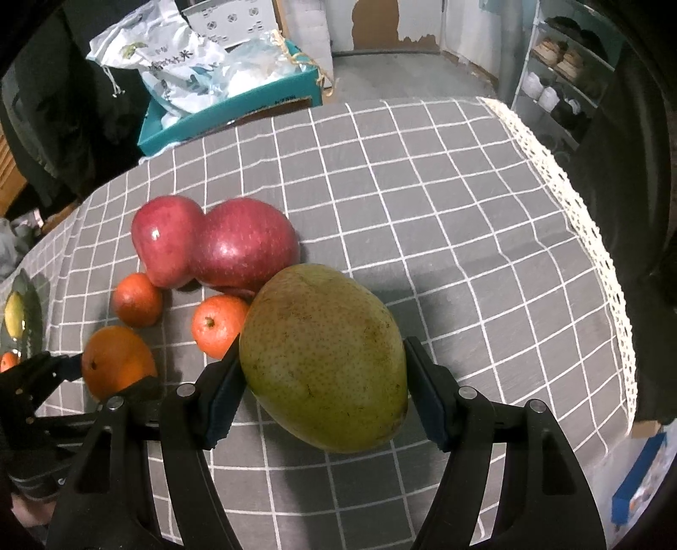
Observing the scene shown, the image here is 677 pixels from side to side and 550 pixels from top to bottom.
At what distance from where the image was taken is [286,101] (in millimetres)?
381

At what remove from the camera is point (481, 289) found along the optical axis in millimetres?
163

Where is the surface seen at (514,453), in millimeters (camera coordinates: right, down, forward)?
(59, 57, 51)

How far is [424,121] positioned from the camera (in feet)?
0.725

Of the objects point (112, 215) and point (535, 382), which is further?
point (112, 215)

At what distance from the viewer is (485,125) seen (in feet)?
0.679

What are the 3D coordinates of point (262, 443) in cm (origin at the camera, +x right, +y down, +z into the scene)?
(-4.2, 11.0, 13.9)

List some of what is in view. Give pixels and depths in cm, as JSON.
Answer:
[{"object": "mango", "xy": [324, 356], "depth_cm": 7.6}]

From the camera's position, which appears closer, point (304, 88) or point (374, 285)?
point (374, 285)

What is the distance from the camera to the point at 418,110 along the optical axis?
0.222 metres

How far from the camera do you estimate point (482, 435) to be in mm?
50

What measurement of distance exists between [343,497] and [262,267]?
147 mm

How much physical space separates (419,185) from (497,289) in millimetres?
110

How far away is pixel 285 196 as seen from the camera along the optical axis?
22.2 cm

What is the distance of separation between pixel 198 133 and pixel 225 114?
0.195 ft

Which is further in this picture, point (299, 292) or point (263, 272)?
point (263, 272)

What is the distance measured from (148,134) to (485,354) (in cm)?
60.5

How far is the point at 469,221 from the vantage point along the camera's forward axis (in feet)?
0.617
